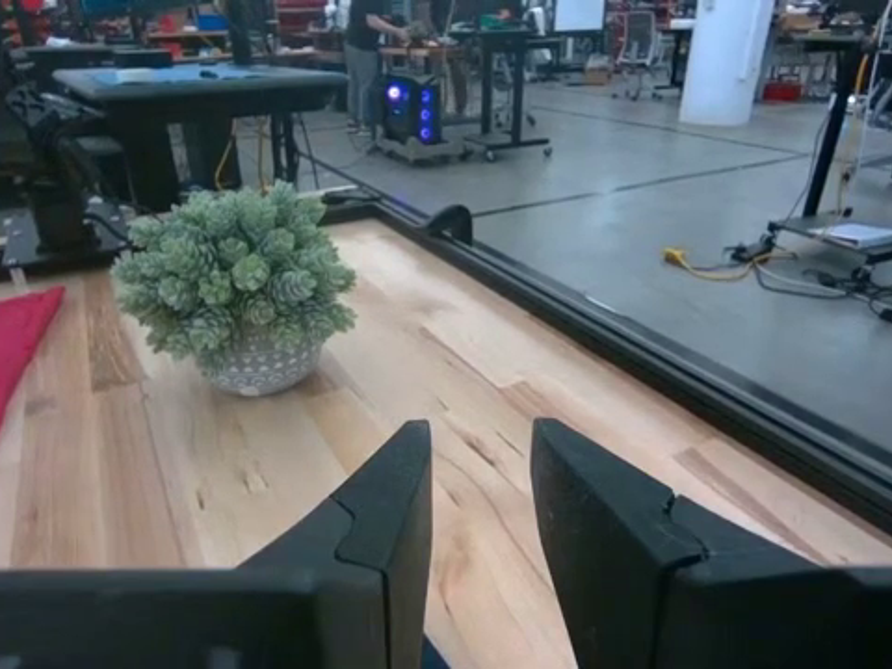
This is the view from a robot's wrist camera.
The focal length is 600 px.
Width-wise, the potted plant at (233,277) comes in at 129 millimeters.
